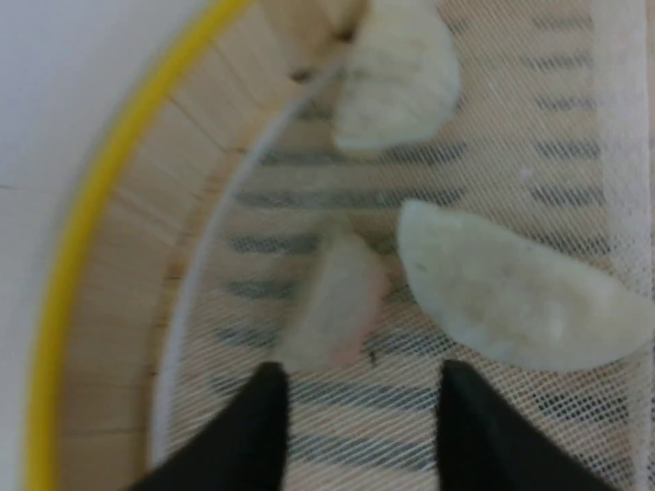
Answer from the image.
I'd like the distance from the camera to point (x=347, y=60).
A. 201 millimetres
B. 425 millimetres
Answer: A
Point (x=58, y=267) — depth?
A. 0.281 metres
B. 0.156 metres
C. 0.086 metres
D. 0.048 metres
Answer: B
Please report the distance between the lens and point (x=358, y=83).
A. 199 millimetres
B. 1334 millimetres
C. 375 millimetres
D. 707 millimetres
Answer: A
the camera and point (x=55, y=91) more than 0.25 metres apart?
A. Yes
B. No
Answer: B
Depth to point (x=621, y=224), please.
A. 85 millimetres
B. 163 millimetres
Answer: B
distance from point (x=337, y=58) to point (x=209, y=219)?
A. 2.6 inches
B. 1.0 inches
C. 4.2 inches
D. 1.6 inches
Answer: A
